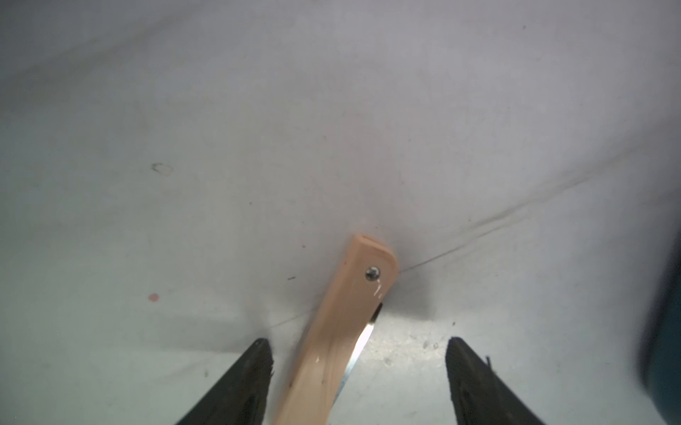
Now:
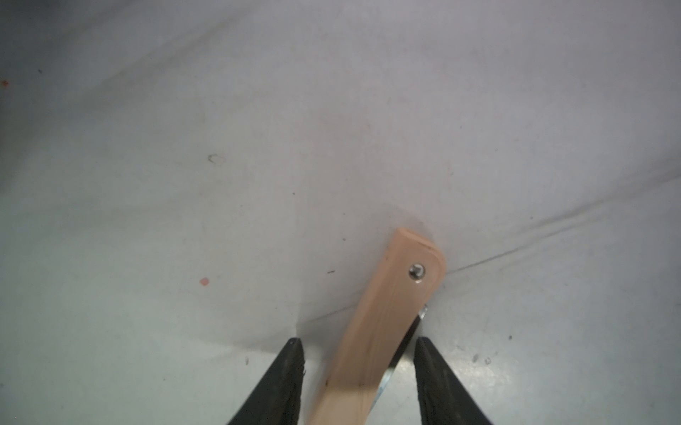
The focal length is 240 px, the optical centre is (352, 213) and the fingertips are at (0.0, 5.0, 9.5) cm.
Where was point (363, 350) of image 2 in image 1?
[325, 350]
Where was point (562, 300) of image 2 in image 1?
[494, 289]
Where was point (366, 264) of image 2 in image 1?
[325, 269]
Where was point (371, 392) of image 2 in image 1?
[334, 388]
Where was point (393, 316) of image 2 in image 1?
[352, 314]
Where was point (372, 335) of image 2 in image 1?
[333, 335]
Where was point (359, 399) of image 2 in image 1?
[322, 395]
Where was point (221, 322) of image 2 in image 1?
[176, 338]
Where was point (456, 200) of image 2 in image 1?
[406, 206]
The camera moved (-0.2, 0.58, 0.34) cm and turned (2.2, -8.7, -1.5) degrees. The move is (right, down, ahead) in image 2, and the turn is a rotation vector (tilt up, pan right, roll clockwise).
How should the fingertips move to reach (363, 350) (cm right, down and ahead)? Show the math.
Match in image 1: (325, 350)
Lens distortion: small, but non-square pixels can throw off triangulation
Estimated depth ≈ 8.3 cm
Right of the camera ≈ 0.4 cm
Down from the camera ≈ 4.5 cm
From the fingertips = (right, down, depth) − fingertips = (0.4, 4.5, 8.3) − (0.0, 5.0, 9.5) = (0.4, -0.5, -1.2) cm
Between the fingers? maybe
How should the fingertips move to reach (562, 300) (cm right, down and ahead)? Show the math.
Match in image 1: (494, 289)
Lens distortion: small
Corrected for the turn = (494, 289) rotated by (-2.2, 8.7, 1.5) degrees = (549, 313)
Disparity in x = 549 − 562 = -13 px
Pixels from centre = 549 − 352 = 197 px
Depth = (focal length × move right − pixels from centre × move ahead) / disparity = (240 × (-0.2) − 197 × 0.34) / (-13) = (-48 − 66.98) / (-13) = -114.98 / (-13) = 8.8 cm
Right of the camera ≈ 7.8 cm
Down from the camera ≈ 3.0 cm
From the fingertips = (right, down, depth) − fingertips = (7.8, 3.0, 8.8) − (0.0, 5.0, 9.5) = (7.8, -2.0, -0.7) cm
Between the fingers? no
